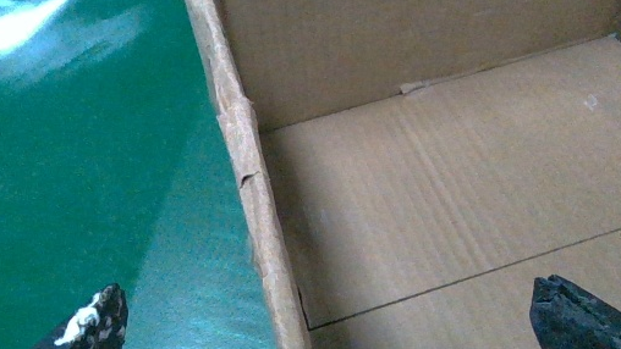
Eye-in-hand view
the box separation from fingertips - 28.7 centimetres
